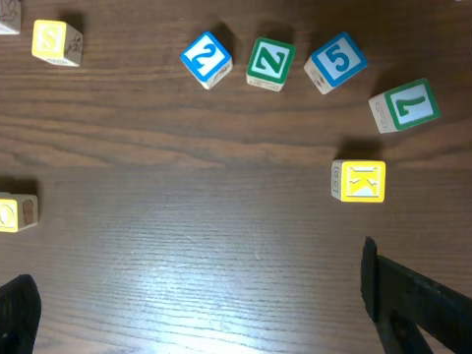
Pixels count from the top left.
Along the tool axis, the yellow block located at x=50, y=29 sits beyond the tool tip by 22 centimeters.
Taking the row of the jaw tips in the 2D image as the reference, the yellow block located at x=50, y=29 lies above it.
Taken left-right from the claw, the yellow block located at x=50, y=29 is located 12 centimeters left.
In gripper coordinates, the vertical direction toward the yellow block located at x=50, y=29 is up.
